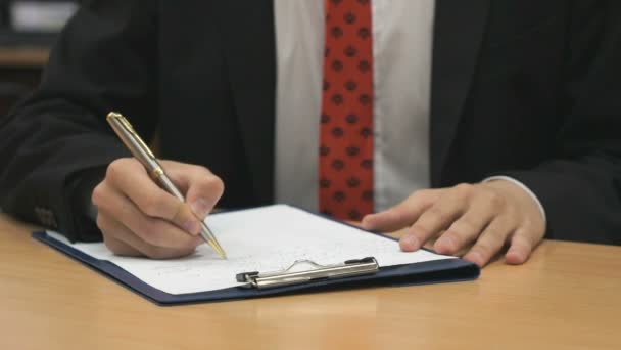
Q: How much is the width of the pen at column 154, row 168 in centimetres?
A: 1.0
Q: what length is the white paper
(in centimetres)
A: 31.1
Q: Say the depth of the white paper. (in centimetres)
A: 105.3
